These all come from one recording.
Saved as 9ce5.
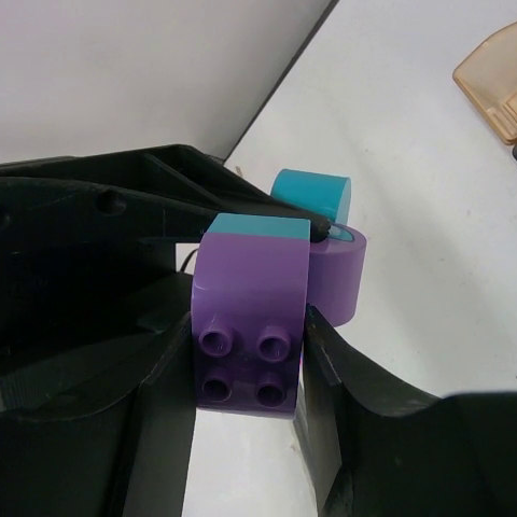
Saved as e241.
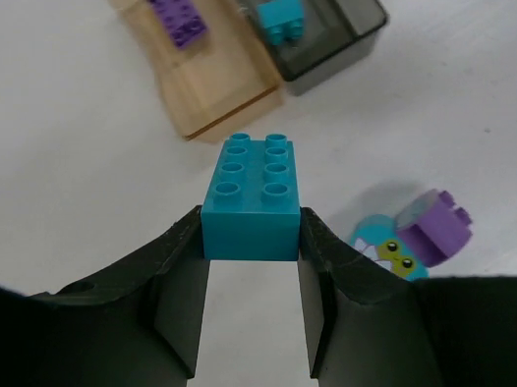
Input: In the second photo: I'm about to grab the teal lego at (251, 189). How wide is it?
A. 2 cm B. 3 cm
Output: B. 3 cm
